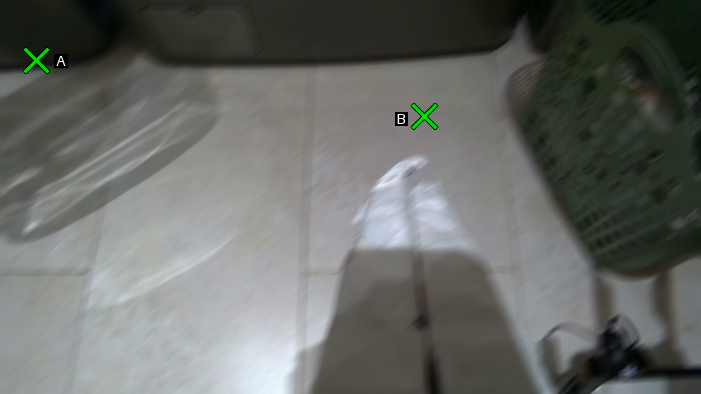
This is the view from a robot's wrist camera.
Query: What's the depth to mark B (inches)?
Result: Depth: 32.7 in.
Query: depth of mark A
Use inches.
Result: Its depth is about 33.5 in.
